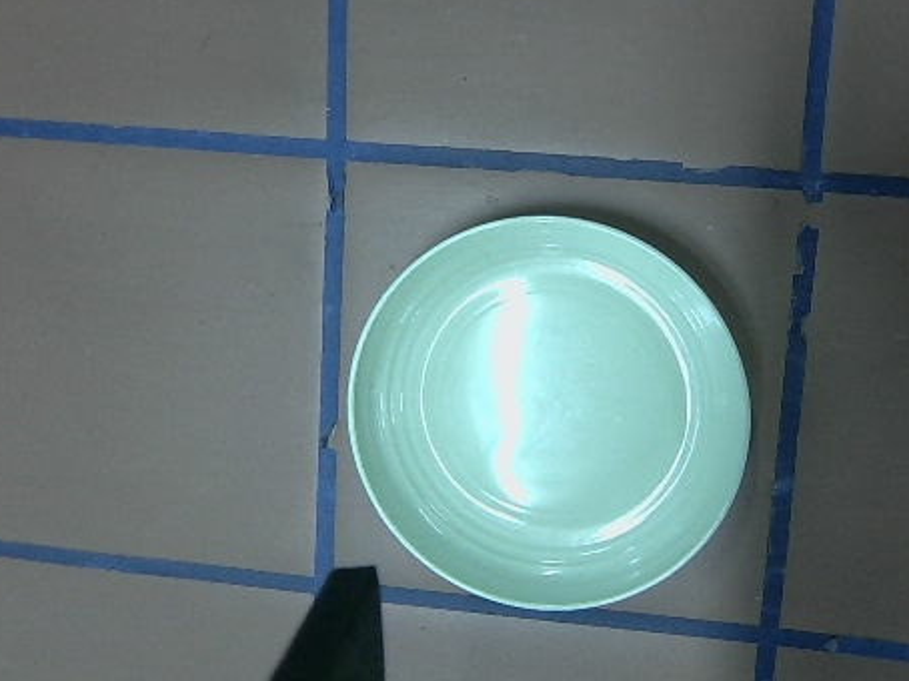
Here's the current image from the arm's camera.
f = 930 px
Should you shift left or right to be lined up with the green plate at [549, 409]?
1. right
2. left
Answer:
2
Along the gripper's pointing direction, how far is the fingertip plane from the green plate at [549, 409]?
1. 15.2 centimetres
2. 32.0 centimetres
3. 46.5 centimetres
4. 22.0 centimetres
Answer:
2
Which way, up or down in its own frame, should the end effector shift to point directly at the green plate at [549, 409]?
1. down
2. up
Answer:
1
